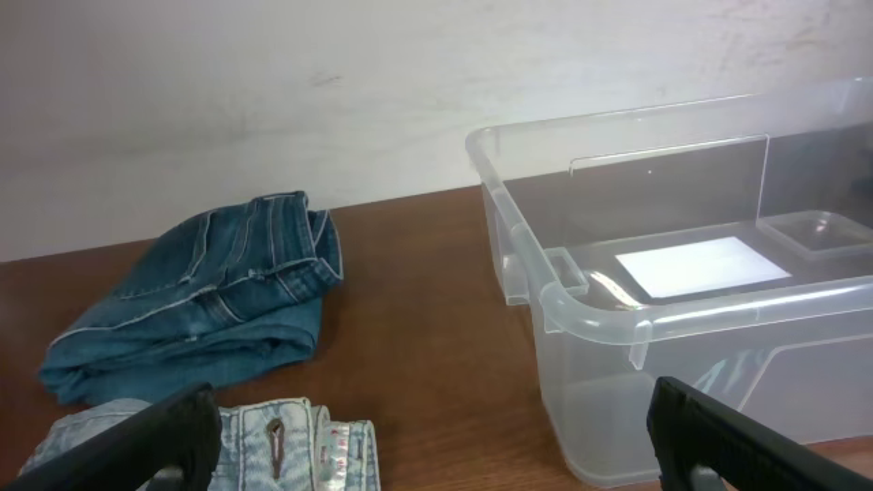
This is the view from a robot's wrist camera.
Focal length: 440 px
**Question:** What distance is the blue garment located at column 208, row 318 from the robot's fingertips?
[1] 65.1 centimetres [2] 30.4 centimetres
**Answer:** 2

**Question:** Estimate depth: the white label located at column 701, row 266.
[1] 23.6 centimetres [2] 13.8 centimetres [3] 40.3 centimetres
**Answer:** 3

**Question:** With respect to the gripper, is the white label located at column 701, row 266 located on the left or on the right?
[1] left [2] right
**Answer:** 2

**Question:** lateral delta fingertips to the container located at column 679, row 212
[1] right 24.4 centimetres [2] left 24.4 centimetres
**Answer:** 1

**Question:** Please tell me the depth of the container located at column 679, row 212 as seen from the camera.
[1] 21.7 centimetres [2] 44.5 centimetres
**Answer:** 2

